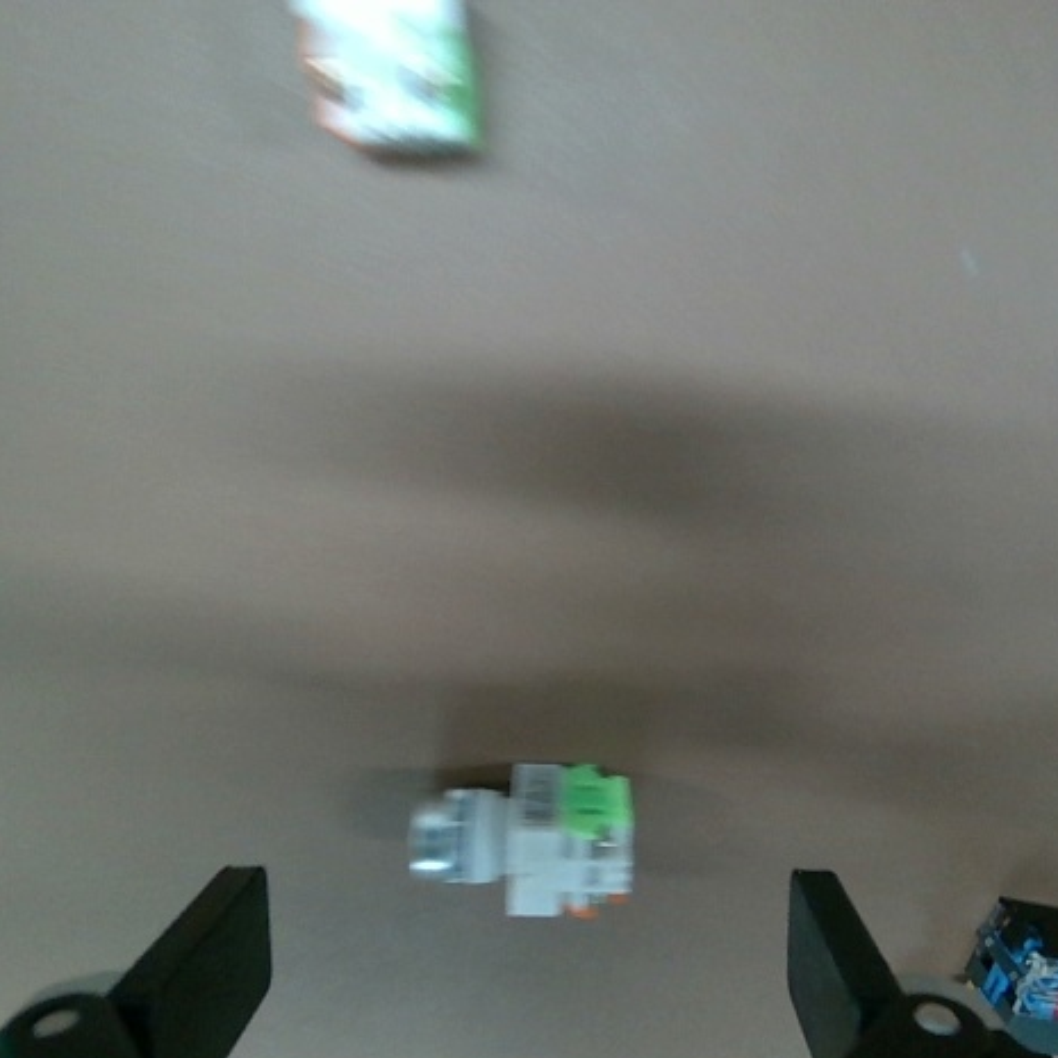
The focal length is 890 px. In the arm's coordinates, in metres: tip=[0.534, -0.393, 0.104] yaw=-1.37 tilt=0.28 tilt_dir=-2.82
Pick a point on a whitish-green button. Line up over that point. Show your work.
Whitish-green button: at (524, 838)
Going straight down, the gripper lands at: (539, 628)
Error right in the picture ≈ -0.006 m
Error up in the picture ≈ -0.050 m
Picture right, in the arm's axes = (cos(yaw), sin(yaw)) = (cos(-1.37), sin(-1.37)) = (0.199, -0.980)
Picture up, in the arm's axes = (-sin(yaw), cos(yaw)) = (0.980, 0.199)
Move = error right × picture right + error up × picture up = -0.006 × (0.199, -0.980) + (-0.050) × (0.980, 0.199) = (-0.050, -0.004) m
Target = tip + move = (0.534, -0.393) + (-0.050, -0.004) = (0.484, -0.397) m
Distance to move = √((-0.050)² + (-0.004)²) = 0.050 m
Lined up before the move (within 0.02 m)? 0.050 ≥ 0.02, so no
